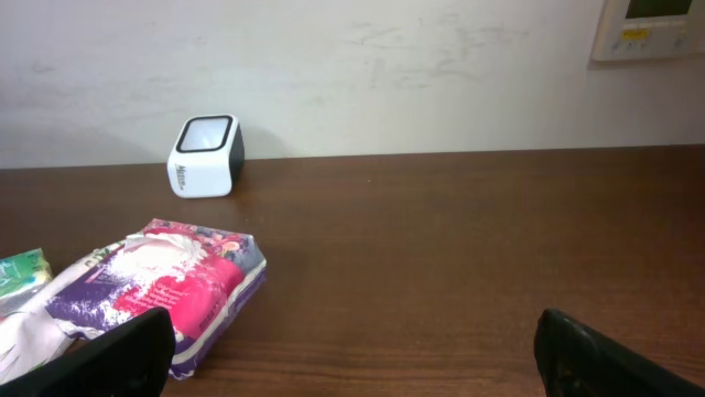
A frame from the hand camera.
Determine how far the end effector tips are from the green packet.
~0.376 meters.

